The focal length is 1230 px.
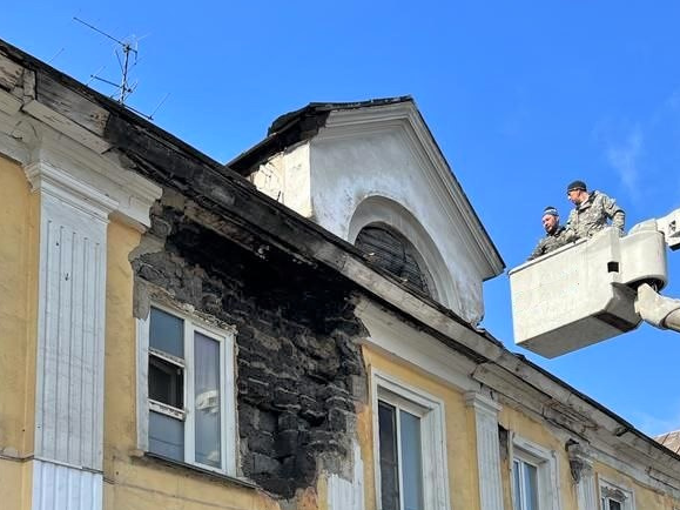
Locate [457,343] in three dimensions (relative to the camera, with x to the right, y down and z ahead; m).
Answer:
(1.27, 0.96, 13.26)

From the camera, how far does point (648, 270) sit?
737cm

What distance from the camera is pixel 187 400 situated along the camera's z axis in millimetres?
9961

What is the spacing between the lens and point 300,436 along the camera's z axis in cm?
1092

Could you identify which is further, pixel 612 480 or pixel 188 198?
pixel 612 480

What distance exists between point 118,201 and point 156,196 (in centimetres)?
44

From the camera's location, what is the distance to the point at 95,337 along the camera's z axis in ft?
29.3

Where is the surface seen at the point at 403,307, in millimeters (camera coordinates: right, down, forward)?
(637, 525, 12358)

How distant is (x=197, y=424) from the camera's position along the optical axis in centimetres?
1003

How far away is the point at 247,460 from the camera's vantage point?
408 inches

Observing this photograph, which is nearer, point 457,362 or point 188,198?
point 188,198

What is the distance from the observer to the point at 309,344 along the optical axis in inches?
449

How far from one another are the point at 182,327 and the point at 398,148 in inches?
226

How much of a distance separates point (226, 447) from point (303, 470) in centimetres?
91

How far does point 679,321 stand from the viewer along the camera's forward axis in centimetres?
737

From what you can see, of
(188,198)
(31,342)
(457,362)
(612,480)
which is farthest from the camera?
(612,480)

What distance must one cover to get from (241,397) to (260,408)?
0.31m

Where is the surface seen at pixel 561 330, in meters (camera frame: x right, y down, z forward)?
(1.34, 0.46, 7.41)

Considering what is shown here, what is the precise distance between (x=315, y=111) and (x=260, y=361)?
3.79 meters

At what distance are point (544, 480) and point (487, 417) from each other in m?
1.83

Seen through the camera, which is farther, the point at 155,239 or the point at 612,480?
the point at 612,480

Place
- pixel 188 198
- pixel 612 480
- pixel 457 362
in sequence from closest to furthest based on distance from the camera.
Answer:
pixel 188 198 < pixel 457 362 < pixel 612 480

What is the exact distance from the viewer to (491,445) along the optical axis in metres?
13.8
